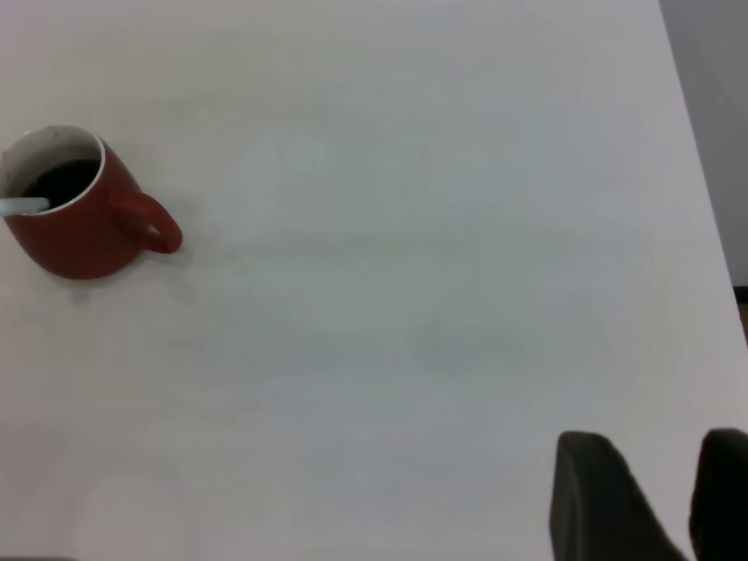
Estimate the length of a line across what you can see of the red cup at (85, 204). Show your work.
True span ≈ 10.0 cm
Opposite edges: (29, 256), (126, 168)
Span in the image = √((126 - 29)² + (256 - 168)²) = 131 px
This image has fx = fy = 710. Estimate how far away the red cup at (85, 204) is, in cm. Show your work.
Depth = focal length × true span / span in the image = 710 × 10.0 / 131 = 54.2 cm
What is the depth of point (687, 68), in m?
0.836
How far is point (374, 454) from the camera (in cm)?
47.8
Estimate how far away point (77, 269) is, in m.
0.543
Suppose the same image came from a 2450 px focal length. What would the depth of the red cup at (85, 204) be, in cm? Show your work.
Depth = focal length × true span / span in the image = 2450 × 10.0 / 131 = 187.0 cm
